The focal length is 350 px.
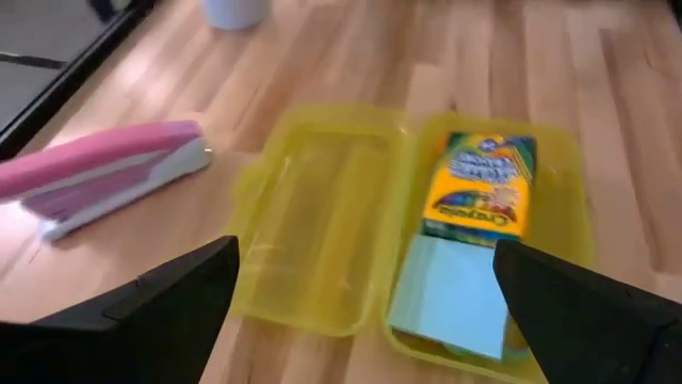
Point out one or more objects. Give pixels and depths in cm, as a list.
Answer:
- crayon box [480, 187]: 27.6 cm
- pink oblong block [107, 175]: 30.0 cm

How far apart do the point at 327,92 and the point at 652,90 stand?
0.357m

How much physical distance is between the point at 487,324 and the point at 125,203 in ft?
1.087

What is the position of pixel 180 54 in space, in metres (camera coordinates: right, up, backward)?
(-0.219, 0.189, -0.461)

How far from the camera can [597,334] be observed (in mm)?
70

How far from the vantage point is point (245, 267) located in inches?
11.62

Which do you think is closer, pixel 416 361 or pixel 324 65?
pixel 416 361

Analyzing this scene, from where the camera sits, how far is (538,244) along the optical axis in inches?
11.21

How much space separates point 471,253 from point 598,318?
0.633 feet

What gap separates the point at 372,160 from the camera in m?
0.346

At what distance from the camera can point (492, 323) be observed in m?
0.226

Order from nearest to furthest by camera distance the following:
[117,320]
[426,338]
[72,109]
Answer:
[117,320] < [426,338] < [72,109]

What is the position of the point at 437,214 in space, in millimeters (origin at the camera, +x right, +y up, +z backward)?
(74, -16, -273)

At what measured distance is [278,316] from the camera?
271 mm

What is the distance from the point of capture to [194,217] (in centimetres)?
32.6

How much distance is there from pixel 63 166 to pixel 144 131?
0.218ft

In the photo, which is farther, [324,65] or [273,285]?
[324,65]

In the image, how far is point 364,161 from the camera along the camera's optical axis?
346mm
